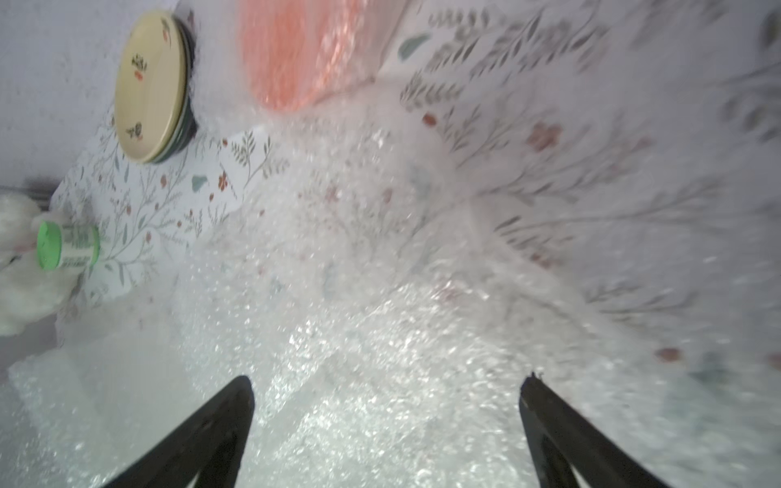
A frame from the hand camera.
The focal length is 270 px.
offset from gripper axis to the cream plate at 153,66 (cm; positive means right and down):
-28, -12
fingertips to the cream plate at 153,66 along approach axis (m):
0.31
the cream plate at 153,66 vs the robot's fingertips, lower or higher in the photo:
higher
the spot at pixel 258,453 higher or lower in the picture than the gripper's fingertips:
lower
